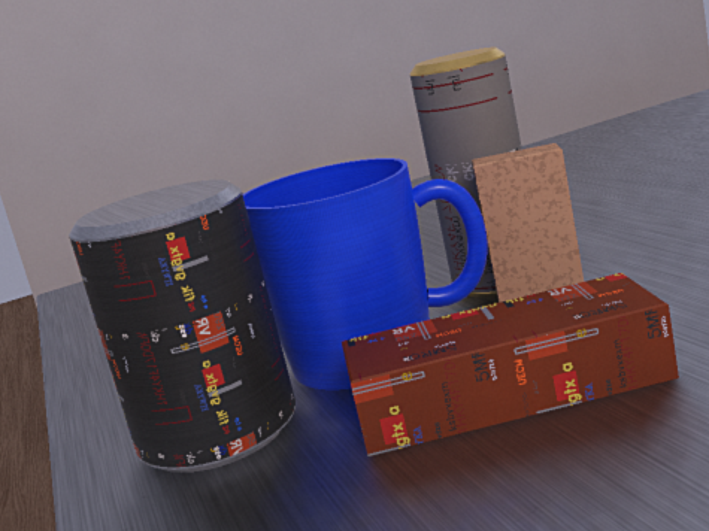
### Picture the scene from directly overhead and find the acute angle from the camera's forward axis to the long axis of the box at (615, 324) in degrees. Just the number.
88

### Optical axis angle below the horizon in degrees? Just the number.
17

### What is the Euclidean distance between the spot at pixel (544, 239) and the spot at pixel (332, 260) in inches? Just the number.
4.6

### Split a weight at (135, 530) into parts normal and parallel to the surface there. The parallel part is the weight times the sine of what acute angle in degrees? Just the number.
0

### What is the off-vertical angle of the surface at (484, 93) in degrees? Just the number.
0

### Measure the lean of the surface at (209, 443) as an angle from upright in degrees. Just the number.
0

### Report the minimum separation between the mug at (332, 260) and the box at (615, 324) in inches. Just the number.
0.7

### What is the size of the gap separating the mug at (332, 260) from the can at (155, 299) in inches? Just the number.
0.2

